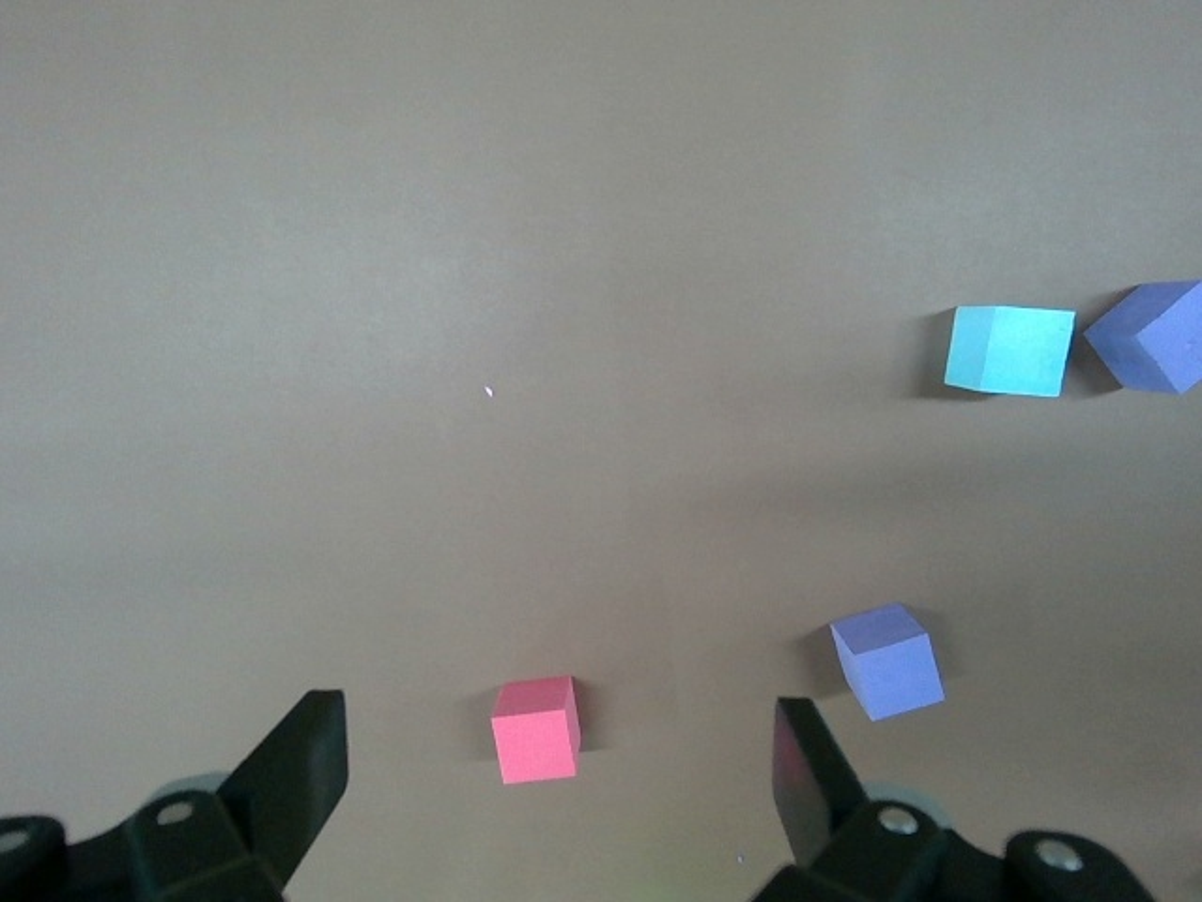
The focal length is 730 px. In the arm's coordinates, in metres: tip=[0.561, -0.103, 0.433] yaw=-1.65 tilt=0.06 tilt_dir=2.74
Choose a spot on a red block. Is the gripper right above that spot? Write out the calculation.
Red block: at (536, 724)
Where the gripper would land: (605, 456)
Gap right in the picture ≈ -0.058 m
Gap up in the picture ≈ -0.206 m
Picture right, in the arm's axes = (cos(yaw), sin(yaw)) = (cos(-1.65), sin(-1.65)) = (-0.079, -0.997)
Picture up, in the arm's axes = (-sin(yaw), cos(yaw)) = (0.997, -0.079)
Move = gap right × picture right + gap up × picture up = -0.058 × (-0.079, -0.997) + (-0.206) × (0.997, -0.079) = (-0.201, 0.074) m
Goal = tip + move = (0.561, -0.103) + (-0.201, 0.074) = (0.360, -0.029) m
Length of the move = √((-0.201)² + 0.074²) = 0.214 m
Lined up (within 0.02 m)? 0.214 ≥ 0.02, so no
